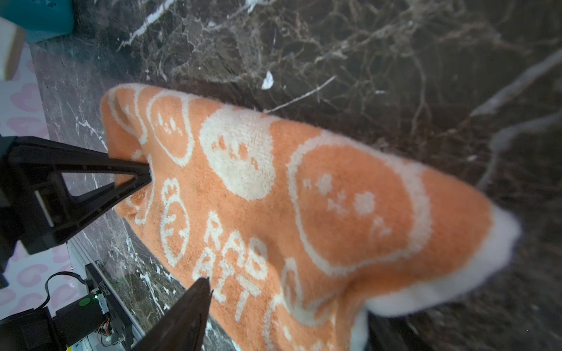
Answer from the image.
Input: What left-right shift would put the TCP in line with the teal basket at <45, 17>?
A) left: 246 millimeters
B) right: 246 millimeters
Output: A)
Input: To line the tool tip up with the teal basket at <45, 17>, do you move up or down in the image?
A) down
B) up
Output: B)
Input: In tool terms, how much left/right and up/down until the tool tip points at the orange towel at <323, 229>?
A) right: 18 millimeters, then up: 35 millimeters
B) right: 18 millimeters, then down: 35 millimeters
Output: A)
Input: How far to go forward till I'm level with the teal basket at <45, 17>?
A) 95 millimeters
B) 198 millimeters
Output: B)
